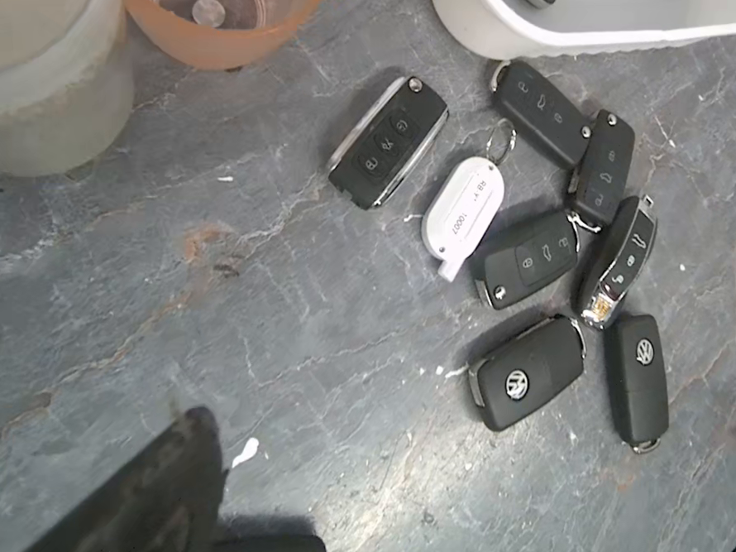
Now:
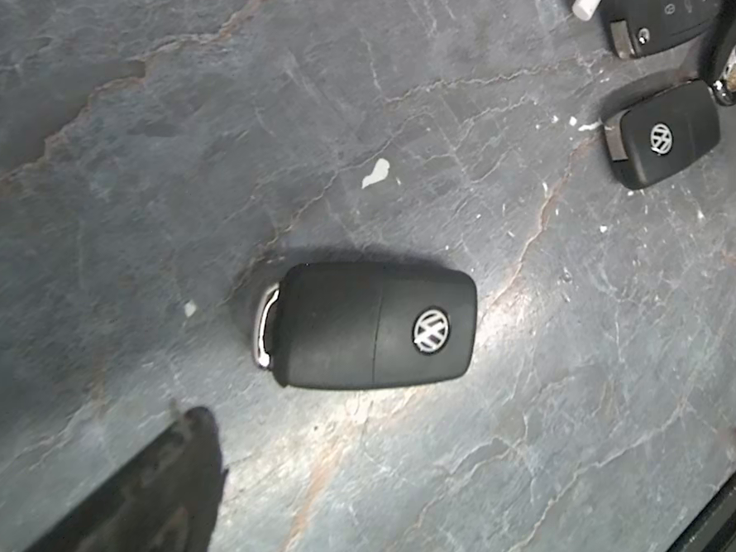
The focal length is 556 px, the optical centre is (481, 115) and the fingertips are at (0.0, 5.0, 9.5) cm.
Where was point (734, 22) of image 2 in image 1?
[600, 256]
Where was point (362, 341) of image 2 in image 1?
out of view
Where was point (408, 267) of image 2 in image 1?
[267, 539]
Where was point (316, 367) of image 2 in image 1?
out of view
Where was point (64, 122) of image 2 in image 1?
out of view
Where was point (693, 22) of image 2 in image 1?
[554, 268]
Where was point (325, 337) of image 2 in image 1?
out of view
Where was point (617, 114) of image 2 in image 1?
[478, 362]
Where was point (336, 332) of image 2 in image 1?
out of view
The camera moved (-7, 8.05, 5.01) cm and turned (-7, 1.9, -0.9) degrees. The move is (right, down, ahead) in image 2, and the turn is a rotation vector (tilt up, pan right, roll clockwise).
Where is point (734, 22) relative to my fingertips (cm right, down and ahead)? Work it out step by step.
Same point in image 1: (600, 256)
Lens distortion: small, but non-square pixels can throw off triangulation
Depth ≈ 27.9 cm
Right of the camera ≈ 12.7 cm
Down from the camera ≈ -4.4 cm
From the fingertips = (right, down, depth) - fingertips = (12.7, -4.4, 27.9) - (0.0, 5.0, 9.5) = (12.7, -9.4, 18.4) cm
Is that point where the fingertips would close? no
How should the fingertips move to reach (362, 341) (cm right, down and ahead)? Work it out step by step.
Same point in image 1: out of view, so can't triangulate
Depth ≈ 16.2 cm
Right of the camera ≈ -3.5 cm
Down from the camera ≈ 6.2 cm
From the fingertips = (right, down, depth) - fingertips = (-3.5, 6.2, 16.2) - (0.0, 5.0, 9.5) = (-3.5, 1.2, 6.7) cm
Is that point where the fingertips would close? no
